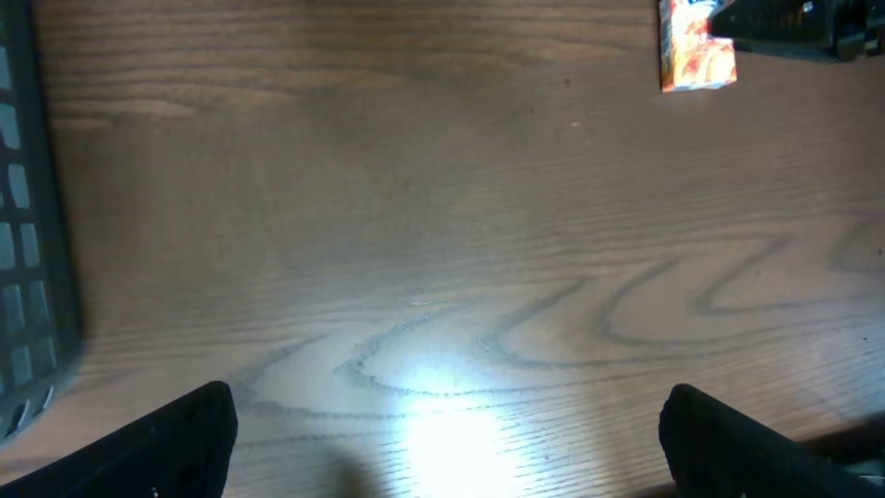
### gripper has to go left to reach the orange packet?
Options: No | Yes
No

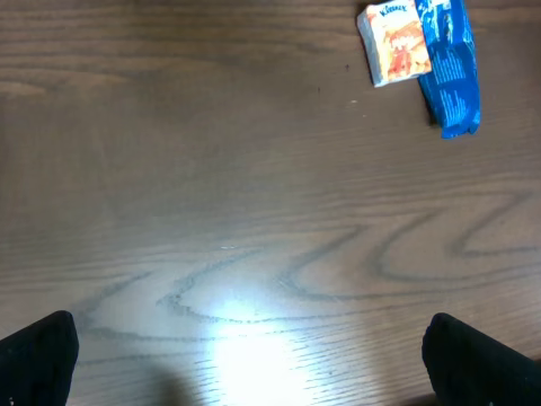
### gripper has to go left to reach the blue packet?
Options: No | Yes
No

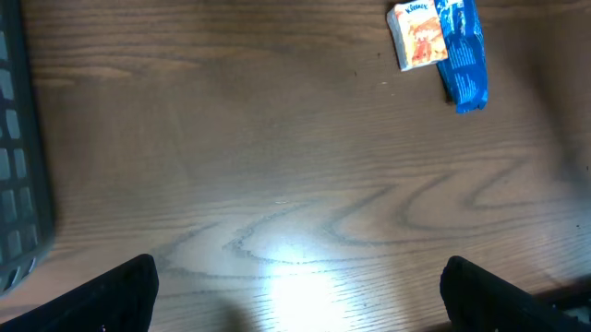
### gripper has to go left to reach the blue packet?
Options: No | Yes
No

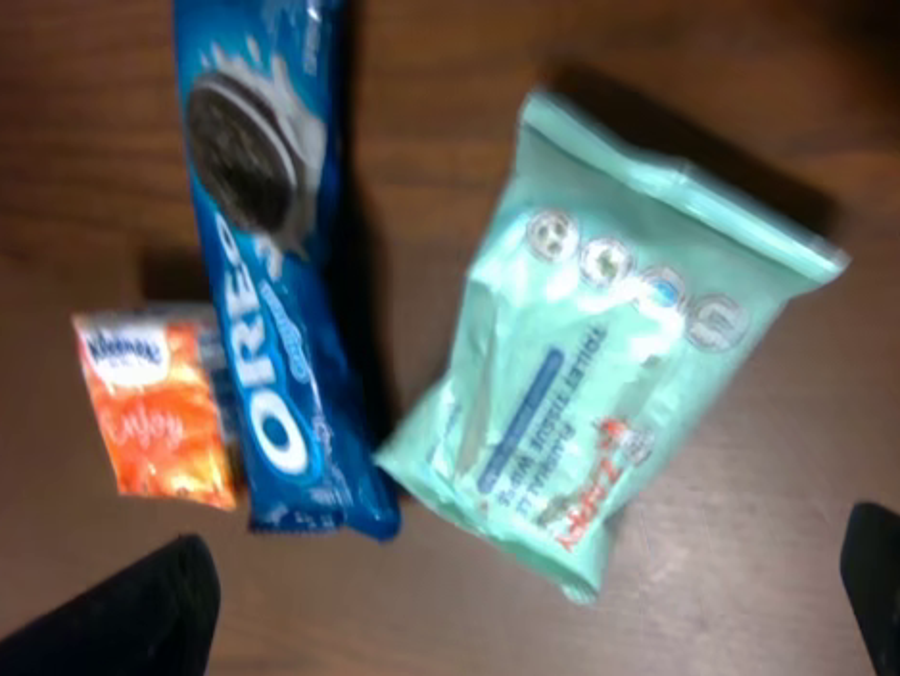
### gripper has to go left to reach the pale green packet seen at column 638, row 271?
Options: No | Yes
No

